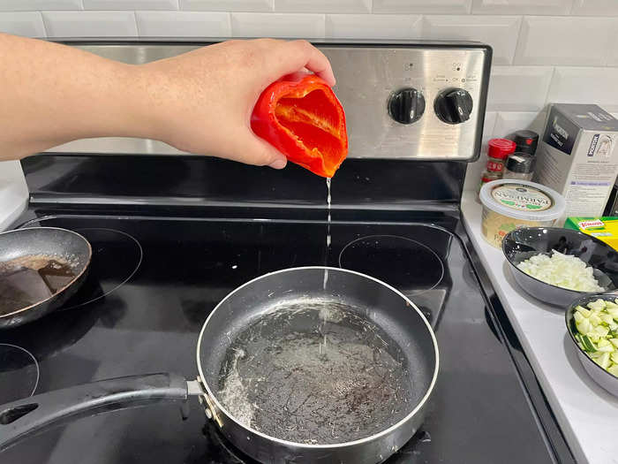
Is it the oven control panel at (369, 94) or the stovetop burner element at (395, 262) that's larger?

the oven control panel

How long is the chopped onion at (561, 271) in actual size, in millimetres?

about 109 millimetres

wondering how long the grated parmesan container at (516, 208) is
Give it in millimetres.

about 115 millimetres

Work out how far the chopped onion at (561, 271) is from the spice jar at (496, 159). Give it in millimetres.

about 215 millimetres

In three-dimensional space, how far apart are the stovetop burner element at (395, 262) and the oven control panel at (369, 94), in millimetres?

about 238 millimetres

